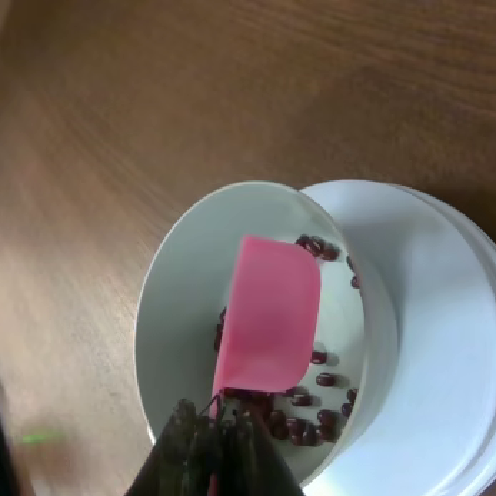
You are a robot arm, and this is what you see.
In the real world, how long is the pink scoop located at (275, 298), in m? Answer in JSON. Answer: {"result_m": 0.048}
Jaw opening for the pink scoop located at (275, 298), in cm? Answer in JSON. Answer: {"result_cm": 2.9}
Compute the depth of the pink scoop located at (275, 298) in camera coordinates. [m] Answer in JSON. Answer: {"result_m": 0.150}
